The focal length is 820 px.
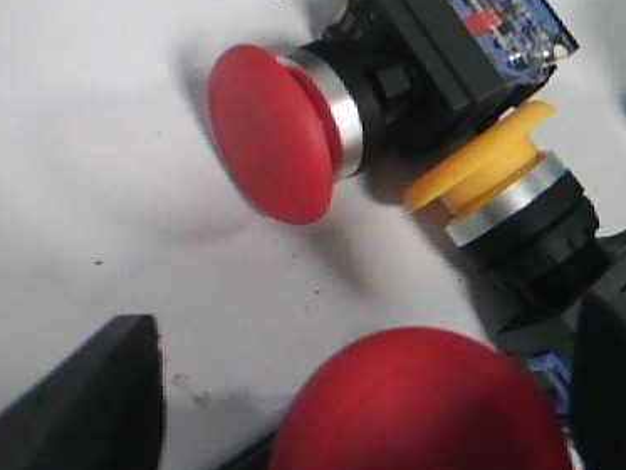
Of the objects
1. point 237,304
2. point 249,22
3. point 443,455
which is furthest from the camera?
point 249,22

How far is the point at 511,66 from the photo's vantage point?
173 millimetres

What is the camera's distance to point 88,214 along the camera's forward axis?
181 millimetres

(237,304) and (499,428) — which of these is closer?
(499,428)

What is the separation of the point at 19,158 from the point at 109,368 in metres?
0.092

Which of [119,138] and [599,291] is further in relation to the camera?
[119,138]

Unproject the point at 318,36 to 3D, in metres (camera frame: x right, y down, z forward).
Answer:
(0.001, -0.049, 0.203)

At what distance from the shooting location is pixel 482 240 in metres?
0.170

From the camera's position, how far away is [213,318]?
0.178 metres

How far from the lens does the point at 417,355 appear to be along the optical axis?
103 millimetres

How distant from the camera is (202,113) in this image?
19.1 centimetres

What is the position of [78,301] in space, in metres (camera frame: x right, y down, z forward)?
(-0.048, 0.013, 0.175)

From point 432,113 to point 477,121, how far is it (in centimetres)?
1.4

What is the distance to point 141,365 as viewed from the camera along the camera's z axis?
11.6 cm

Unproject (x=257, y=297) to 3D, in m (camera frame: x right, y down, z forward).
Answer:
(-0.012, 0.014, 0.181)

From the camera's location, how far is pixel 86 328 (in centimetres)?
17.4

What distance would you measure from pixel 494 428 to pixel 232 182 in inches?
4.02

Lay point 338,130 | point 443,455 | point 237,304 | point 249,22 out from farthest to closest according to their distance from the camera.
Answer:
1. point 249,22
2. point 237,304
3. point 338,130
4. point 443,455

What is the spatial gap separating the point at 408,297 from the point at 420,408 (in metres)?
0.088

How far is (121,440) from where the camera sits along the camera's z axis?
110 mm

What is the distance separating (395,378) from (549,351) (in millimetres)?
77

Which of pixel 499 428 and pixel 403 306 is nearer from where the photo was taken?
pixel 499 428

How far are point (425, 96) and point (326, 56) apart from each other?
0.023 m
